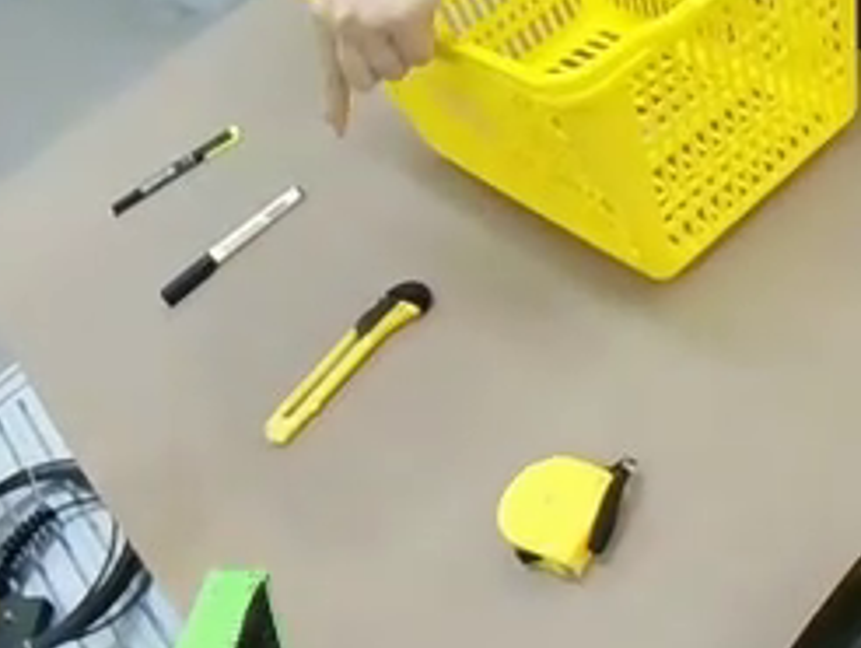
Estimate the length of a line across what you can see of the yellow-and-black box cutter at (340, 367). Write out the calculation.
Real size ≈ 14.4 cm
Opposite edges: (271, 437), (424, 284)
Apparent size = sqrt((424 - 271)^2 + (437 - 284)^2) = 216 px
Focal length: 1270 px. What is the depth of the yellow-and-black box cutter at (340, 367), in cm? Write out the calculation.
Depth = focal length * real size / apparent size = 1270 * 14.4 / 216 = 84.7 cm
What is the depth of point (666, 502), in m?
0.659
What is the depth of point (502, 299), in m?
0.817
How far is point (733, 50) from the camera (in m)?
0.702
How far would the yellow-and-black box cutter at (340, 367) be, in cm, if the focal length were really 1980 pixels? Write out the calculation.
Depth = focal length * real size / apparent size = 1980 * 14.4 / 216 = 132.0 cm
